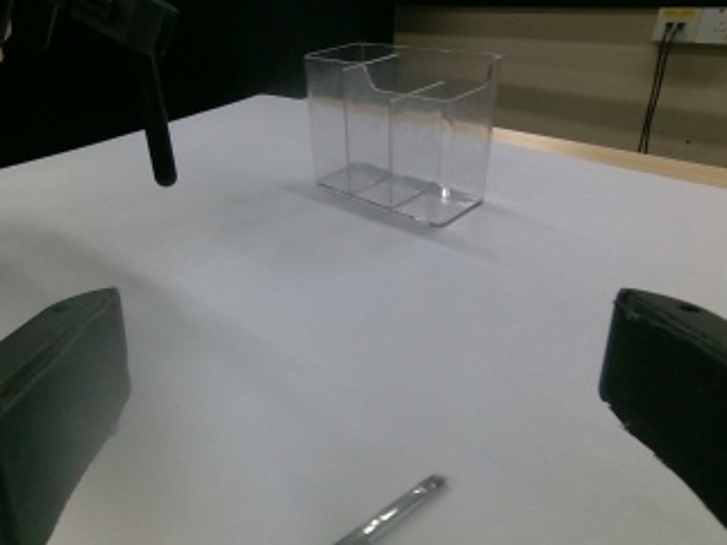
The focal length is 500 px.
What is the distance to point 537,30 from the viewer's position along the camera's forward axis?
1414 millimetres

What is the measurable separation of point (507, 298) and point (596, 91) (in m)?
1.353

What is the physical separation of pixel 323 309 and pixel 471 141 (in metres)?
0.150

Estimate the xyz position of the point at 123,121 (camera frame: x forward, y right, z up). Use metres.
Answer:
(0.878, -0.445, 0.281)

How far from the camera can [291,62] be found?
114.5cm

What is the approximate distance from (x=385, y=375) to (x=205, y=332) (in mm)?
97

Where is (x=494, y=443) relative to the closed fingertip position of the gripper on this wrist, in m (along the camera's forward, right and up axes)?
(0.081, 0.051, -0.060)

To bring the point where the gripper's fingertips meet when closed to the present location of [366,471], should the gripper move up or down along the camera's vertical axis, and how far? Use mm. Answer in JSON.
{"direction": "down", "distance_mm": 68}

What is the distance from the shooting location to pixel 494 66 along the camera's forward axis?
0.312 m

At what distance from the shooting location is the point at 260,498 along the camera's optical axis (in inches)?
6.88

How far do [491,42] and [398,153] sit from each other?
137.1 centimetres

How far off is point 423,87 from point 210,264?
0.648 feet

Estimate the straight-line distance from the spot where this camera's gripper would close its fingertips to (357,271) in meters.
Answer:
0.184

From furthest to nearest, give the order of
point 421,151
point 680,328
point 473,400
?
point 421,151, point 473,400, point 680,328

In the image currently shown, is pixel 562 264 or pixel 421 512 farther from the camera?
pixel 562 264

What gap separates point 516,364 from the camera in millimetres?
230

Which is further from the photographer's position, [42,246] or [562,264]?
[42,246]

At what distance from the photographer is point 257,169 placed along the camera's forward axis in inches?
17.47

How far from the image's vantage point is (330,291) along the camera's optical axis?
0.281 metres

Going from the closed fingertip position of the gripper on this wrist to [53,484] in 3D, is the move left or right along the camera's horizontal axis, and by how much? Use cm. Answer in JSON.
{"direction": "left", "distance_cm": 4.0}

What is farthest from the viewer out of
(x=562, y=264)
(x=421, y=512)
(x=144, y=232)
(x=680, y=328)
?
(x=144, y=232)

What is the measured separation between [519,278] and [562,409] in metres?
0.096

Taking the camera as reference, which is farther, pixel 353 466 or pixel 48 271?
pixel 48 271

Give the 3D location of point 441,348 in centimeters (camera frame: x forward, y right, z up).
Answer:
(24.0, 3.7, -3.6)

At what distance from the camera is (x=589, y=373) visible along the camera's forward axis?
0.225 meters

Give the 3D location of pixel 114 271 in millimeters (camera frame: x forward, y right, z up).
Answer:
(304, -160, 1)

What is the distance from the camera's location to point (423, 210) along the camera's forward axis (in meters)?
0.340
